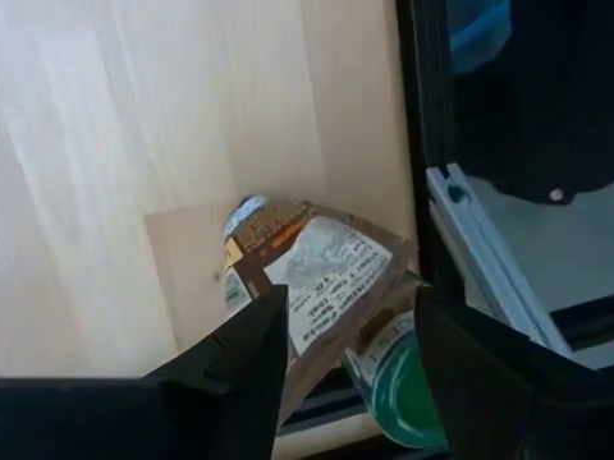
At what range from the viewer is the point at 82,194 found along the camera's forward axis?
197 millimetres

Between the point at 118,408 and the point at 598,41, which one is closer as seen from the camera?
the point at 118,408

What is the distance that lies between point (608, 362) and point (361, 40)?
284mm

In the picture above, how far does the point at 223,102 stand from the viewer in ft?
0.667

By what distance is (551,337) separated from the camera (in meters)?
0.176

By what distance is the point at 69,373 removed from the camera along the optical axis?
0.213 m

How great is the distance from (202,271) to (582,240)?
240 millimetres

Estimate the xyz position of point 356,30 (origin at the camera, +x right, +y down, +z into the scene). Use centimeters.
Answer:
(2.5, -10.1, 21.0)

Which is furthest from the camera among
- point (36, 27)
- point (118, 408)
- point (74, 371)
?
point (74, 371)

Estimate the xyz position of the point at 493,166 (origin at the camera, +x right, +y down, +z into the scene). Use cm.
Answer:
(10.9, -3.7, 24.2)

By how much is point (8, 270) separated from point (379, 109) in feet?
0.664

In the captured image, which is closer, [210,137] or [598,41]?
[210,137]

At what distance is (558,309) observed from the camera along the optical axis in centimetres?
27.6

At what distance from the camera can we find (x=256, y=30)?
200mm

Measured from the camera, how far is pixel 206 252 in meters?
0.216

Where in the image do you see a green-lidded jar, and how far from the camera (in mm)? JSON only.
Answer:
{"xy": [404, 391], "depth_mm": 126}

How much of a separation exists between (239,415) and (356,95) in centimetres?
18.8

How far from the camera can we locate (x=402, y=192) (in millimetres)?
235
